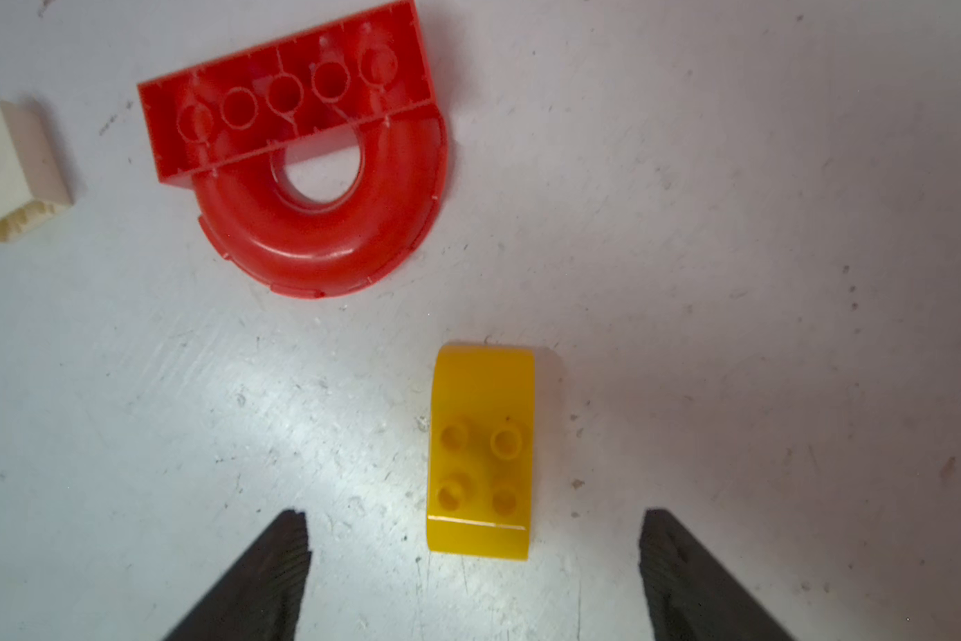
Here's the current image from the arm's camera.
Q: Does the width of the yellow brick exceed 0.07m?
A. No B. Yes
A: A
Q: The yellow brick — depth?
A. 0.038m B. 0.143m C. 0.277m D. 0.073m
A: B
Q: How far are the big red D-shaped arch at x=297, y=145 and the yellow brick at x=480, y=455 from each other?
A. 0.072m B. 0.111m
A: B
